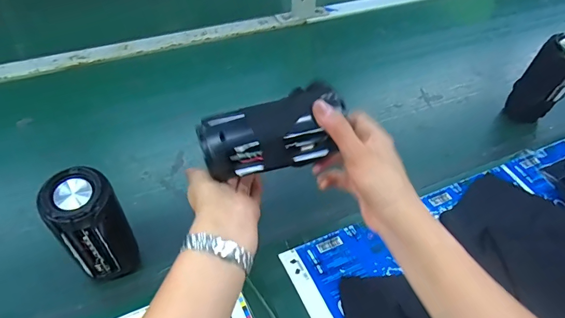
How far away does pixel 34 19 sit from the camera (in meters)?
1.006

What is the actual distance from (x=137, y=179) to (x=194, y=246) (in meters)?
0.258

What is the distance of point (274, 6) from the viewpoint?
1.138 metres

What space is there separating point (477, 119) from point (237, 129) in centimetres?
50.2

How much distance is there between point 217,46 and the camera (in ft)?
2.601

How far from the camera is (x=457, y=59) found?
79.9 cm

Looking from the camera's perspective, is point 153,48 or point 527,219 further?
point 153,48

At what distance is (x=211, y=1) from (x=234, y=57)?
1.417ft

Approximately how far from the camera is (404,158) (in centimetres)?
62.5

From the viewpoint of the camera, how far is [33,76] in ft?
2.204

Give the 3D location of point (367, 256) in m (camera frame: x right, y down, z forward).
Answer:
(0.103, 0.118, 0.475)

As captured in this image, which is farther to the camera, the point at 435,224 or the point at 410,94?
the point at 410,94

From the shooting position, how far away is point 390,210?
34.8cm

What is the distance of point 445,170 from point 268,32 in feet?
1.526

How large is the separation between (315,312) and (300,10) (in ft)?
2.140

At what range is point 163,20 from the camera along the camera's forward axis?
114.9 centimetres

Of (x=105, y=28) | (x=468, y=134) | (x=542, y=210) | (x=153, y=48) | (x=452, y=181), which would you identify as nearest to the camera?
(x=542, y=210)

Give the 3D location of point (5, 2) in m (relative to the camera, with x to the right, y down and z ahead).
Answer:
(-0.672, -0.379, 0.957)

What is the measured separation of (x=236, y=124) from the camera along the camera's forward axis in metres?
0.367

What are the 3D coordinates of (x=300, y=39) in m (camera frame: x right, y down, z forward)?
(0.040, -0.261, 0.858)

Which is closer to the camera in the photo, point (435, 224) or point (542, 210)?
point (435, 224)

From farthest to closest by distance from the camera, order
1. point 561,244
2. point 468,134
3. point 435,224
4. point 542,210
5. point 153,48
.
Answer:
point 153,48
point 468,134
point 542,210
point 561,244
point 435,224

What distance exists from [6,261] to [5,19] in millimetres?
778
